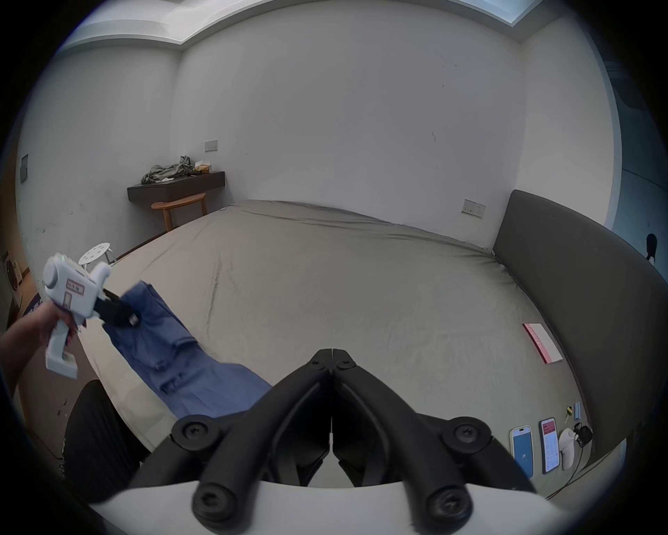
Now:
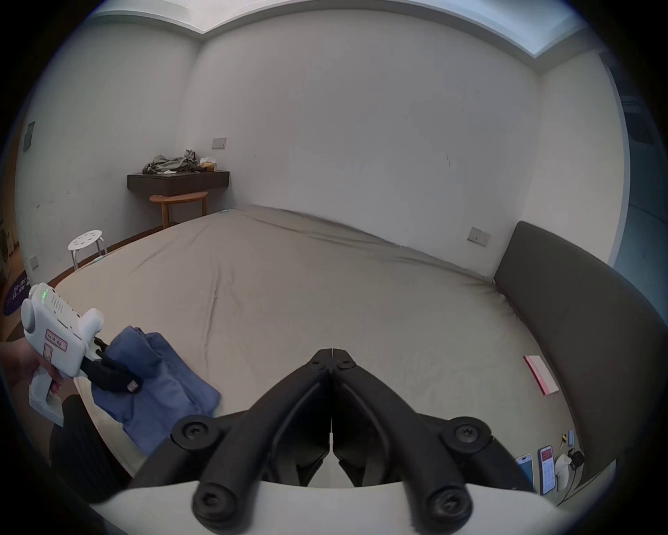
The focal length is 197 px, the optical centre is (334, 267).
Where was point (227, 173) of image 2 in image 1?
[222, 173]
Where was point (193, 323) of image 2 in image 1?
[198, 306]
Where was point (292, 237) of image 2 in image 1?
[287, 225]
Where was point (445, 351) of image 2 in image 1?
[435, 318]
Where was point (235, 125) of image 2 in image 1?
[224, 126]
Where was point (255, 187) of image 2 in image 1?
[251, 182]
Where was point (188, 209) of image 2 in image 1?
[189, 212]
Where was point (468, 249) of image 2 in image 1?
[464, 221]
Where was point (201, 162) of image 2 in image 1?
[197, 166]
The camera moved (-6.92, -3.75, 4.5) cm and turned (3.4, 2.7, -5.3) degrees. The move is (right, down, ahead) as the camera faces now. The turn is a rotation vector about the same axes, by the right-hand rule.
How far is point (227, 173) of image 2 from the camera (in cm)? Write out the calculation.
Same point in image 1: (222, 173)
Lens distortion: too large to triangulate
Depth ~ 139.4 cm
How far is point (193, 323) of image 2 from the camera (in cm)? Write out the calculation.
Same point in image 1: (198, 306)
Lens distortion: too large to triangulate
Depth ~ 39.9 cm
